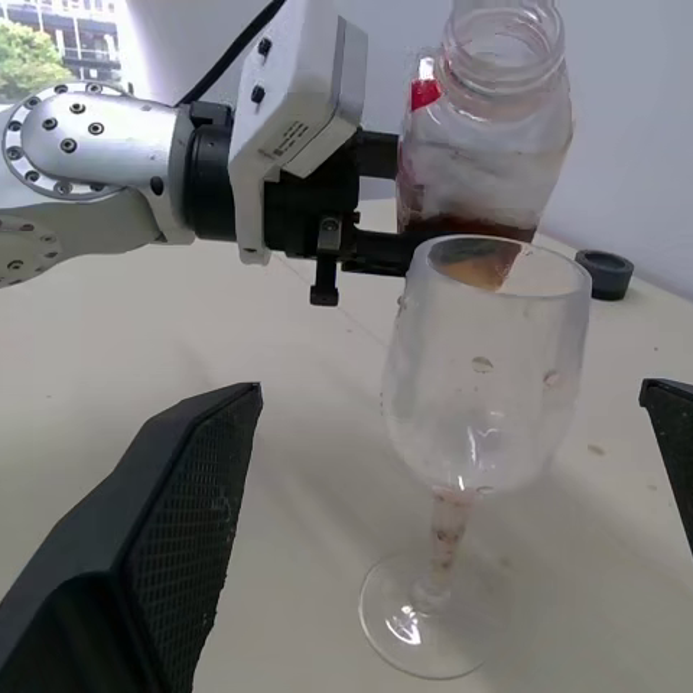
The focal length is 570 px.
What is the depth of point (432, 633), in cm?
25.8
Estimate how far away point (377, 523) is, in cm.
31.1
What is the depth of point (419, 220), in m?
0.231
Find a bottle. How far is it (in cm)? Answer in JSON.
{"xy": [487, 123], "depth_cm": 19.6}
